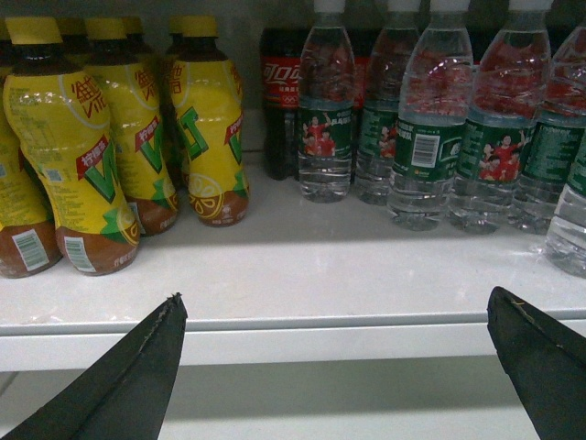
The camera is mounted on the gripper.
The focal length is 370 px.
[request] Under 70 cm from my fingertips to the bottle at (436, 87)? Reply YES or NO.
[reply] YES.
